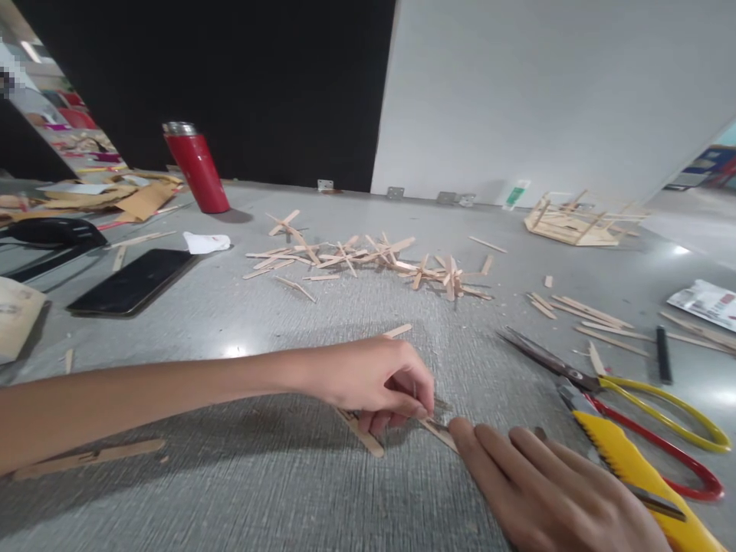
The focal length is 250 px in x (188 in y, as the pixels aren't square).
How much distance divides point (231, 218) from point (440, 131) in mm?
585

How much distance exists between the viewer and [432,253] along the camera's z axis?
497mm

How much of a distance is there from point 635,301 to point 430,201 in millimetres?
553

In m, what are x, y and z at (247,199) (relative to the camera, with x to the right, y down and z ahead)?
(-0.320, -0.268, 0.642)

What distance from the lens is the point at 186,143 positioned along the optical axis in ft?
1.433

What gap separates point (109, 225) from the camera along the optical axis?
466 millimetres

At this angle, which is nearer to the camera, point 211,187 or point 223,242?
point 223,242

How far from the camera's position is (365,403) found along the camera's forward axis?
191 mm

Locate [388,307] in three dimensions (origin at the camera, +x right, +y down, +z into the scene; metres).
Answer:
(0.029, 0.059, 0.352)

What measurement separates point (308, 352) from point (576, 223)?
796mm

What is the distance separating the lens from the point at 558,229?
61.7 cm

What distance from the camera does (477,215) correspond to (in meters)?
0.695

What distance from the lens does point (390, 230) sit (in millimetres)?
576

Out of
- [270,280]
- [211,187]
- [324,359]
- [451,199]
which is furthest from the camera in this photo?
[451,199]

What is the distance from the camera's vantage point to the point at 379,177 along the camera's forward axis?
0.730 meters

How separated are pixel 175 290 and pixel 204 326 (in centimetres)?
10.6

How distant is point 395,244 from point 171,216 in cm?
49.3

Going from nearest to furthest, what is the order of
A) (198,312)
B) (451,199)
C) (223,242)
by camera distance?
(198,312), (223,242), (451,199)

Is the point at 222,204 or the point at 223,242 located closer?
the point at 223,242

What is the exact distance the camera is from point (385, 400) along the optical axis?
0.200m

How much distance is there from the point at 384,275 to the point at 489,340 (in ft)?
0.628

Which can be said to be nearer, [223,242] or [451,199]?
[223,242]

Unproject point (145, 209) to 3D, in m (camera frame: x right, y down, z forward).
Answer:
(-0.475, -0.189, 0.511)
